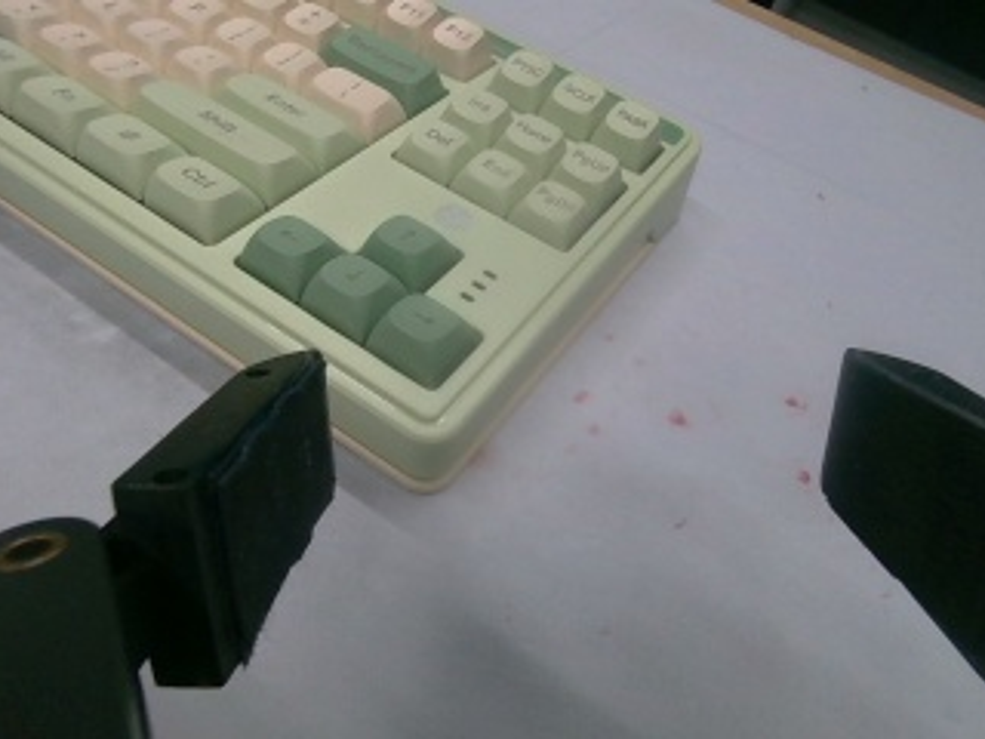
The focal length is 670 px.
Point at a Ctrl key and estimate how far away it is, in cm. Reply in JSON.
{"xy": [198, 195], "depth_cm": 15.4}
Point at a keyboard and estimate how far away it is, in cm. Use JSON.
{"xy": [352, 180], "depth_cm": 17.7}
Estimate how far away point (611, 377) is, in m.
0.186
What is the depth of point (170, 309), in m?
0.158
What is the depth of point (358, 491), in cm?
14.8
